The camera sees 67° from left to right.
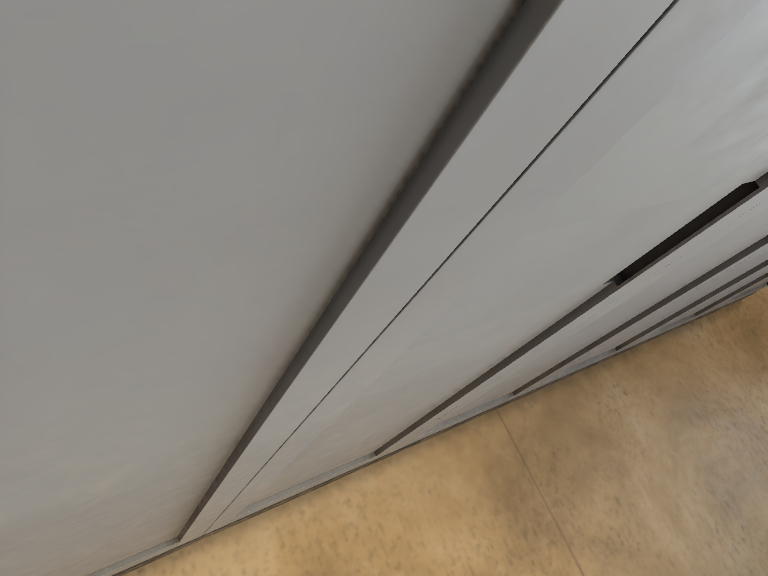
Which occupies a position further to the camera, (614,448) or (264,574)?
(614,448)

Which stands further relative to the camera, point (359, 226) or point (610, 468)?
point (610, 468)

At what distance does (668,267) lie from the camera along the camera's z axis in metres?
0.741

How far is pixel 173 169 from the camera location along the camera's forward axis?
181mm

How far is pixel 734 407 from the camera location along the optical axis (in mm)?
2195

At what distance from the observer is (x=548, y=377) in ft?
5.158

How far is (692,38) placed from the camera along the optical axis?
0.747ft

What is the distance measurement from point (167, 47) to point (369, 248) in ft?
0.540

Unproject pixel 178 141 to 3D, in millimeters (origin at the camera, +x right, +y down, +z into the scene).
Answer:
(-61, -43, 171)

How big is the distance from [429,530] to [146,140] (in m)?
1.523

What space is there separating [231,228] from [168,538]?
1077 mm

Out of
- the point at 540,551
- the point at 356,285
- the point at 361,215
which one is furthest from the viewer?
the point at 540,551

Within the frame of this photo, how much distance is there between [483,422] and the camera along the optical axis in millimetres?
1740

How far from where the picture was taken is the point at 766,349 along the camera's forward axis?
244.7cm

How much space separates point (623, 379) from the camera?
6.715 feet

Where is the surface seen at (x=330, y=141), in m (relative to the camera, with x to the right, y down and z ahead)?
(-0.019, -0.052, 0.205)

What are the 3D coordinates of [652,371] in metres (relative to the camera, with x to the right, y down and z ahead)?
(0.983, 0.306, 2.122)

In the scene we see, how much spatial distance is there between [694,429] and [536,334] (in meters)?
1.564

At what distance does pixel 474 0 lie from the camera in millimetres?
173

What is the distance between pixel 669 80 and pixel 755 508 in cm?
224.6

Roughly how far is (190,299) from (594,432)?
1851mm

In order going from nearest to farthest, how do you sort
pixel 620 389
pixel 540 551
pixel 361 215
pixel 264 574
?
pixel 361 215 < pixel 264 574 < pixel 540 551 < pixel 620 389

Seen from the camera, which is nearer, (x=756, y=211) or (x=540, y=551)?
(x=756, y=211)
